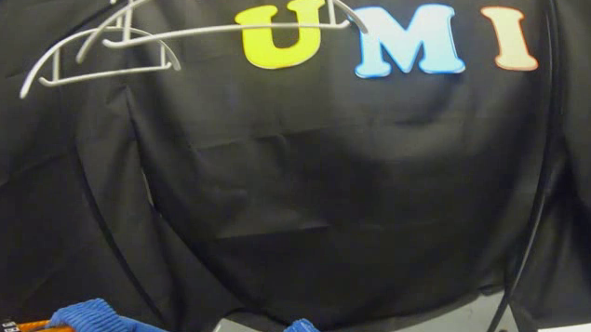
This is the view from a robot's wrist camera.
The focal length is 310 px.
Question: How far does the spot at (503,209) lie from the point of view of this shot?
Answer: Looks like 92.2 cm.

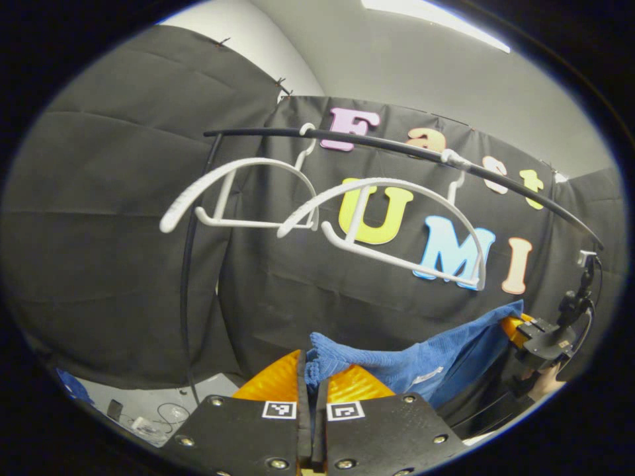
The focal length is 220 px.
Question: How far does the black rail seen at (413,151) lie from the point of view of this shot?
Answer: Looks like 25.8 cm.

